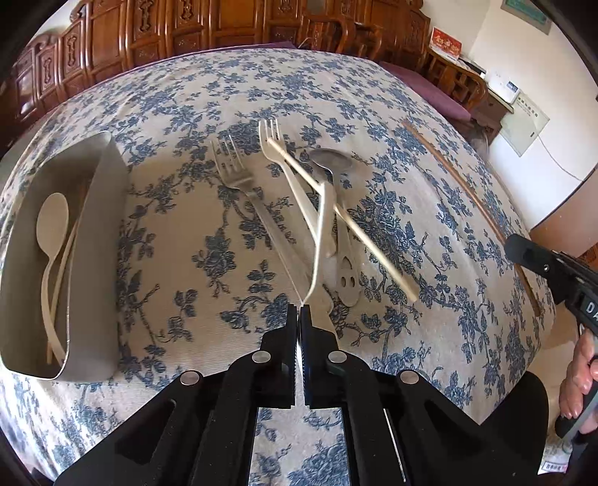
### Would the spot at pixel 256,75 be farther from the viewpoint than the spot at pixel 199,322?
Yes

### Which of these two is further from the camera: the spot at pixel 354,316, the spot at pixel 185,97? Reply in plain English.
Farther: the spot at pixel 185,97

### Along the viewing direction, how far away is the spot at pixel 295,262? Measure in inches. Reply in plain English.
Roughly 6.4 inches.

